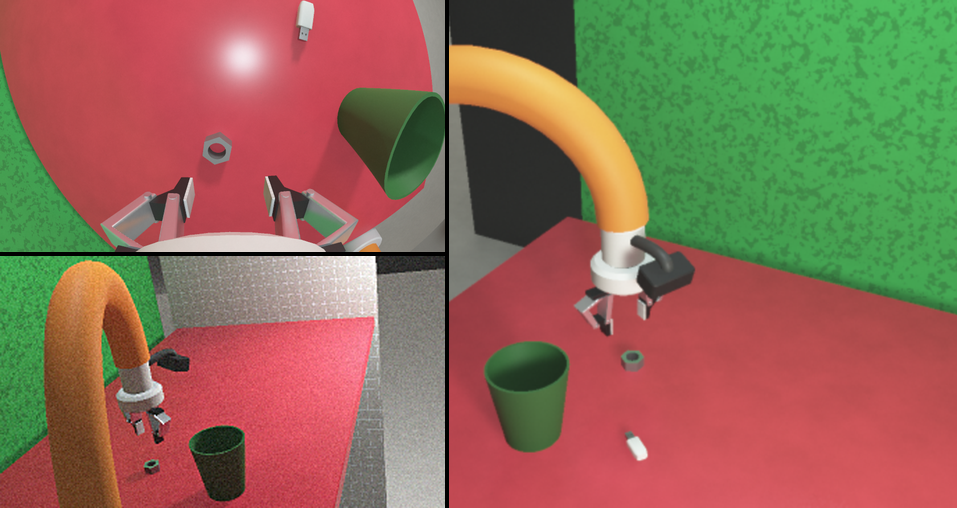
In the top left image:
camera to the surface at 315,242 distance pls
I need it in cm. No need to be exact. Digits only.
24
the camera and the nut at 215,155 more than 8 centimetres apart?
yes
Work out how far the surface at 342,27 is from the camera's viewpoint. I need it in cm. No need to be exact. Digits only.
14
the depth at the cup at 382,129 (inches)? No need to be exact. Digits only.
4
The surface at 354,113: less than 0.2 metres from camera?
yes
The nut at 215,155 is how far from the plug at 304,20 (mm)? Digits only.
152
